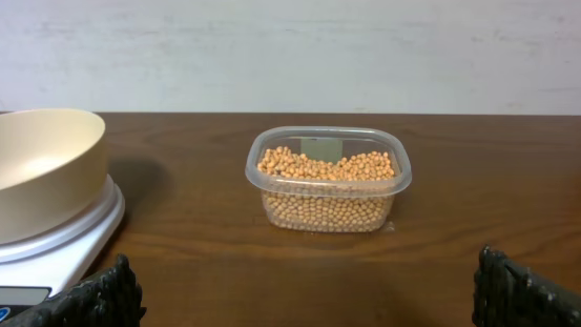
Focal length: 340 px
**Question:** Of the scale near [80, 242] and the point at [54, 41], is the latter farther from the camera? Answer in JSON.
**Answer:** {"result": true}

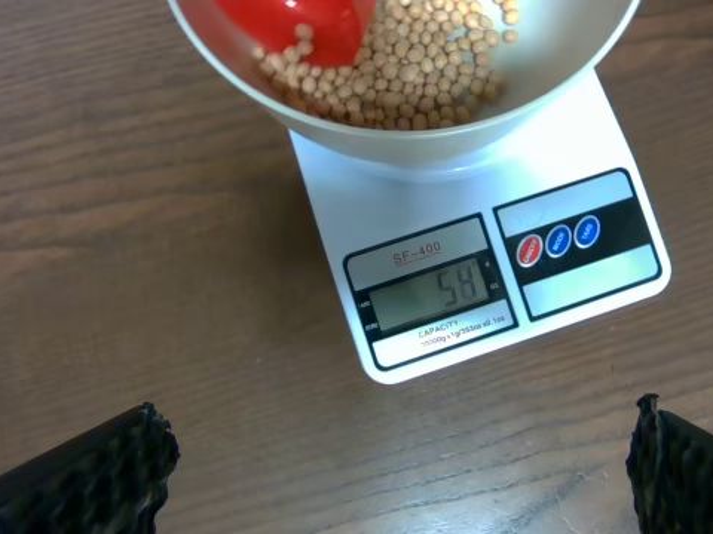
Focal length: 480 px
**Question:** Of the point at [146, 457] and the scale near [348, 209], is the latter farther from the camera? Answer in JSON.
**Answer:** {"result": true}

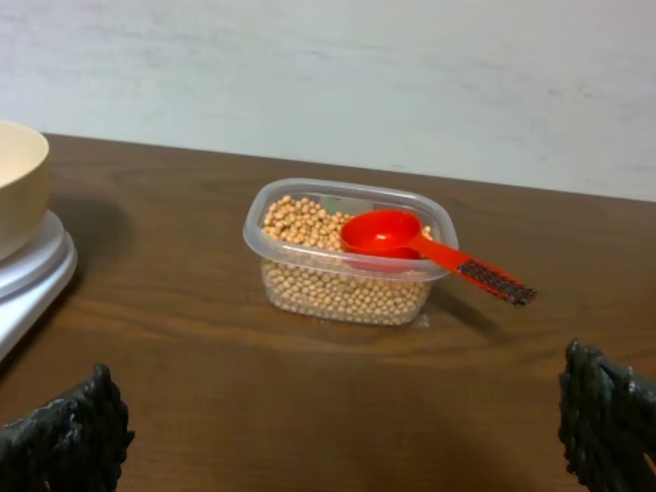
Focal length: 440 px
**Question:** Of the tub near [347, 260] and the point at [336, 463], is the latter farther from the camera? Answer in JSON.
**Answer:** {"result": false}

